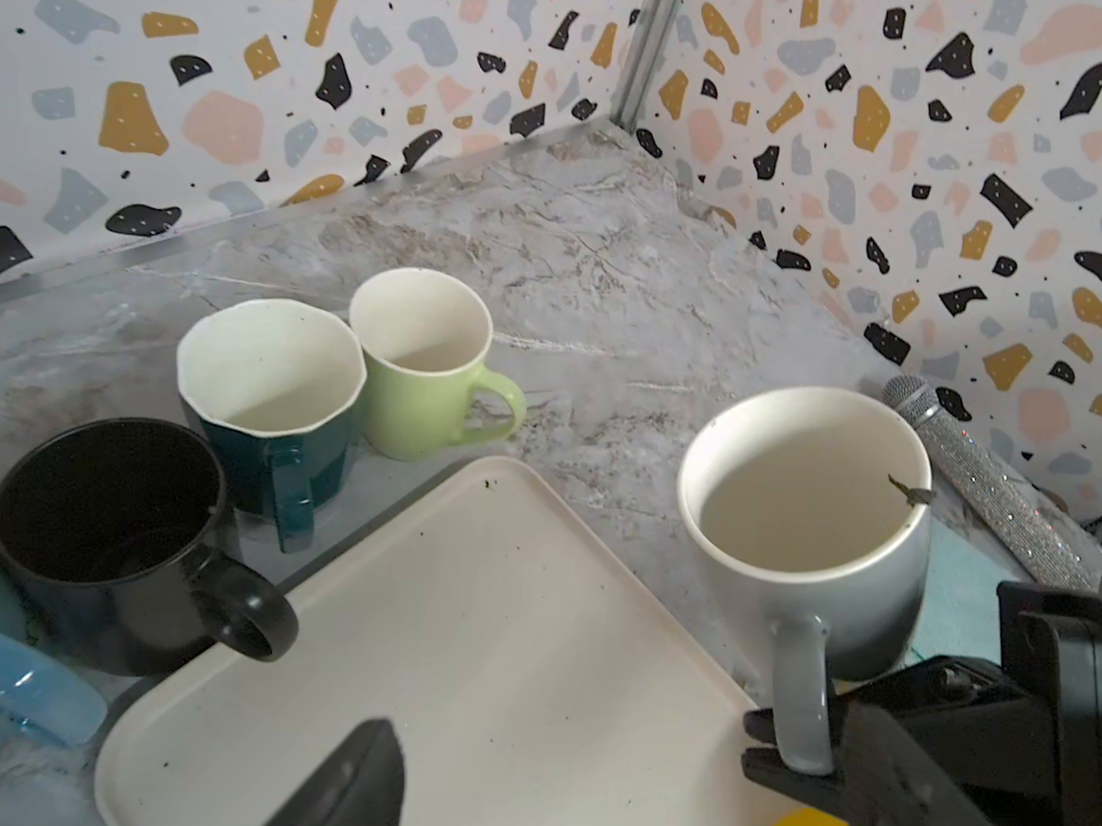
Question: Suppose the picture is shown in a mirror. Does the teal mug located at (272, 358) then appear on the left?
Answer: No

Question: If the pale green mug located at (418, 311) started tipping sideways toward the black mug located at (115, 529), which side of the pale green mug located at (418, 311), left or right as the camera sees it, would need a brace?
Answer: Left

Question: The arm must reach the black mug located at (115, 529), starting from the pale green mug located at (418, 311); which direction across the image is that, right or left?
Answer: Left

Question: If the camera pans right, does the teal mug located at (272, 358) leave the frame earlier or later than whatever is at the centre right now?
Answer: Earlier

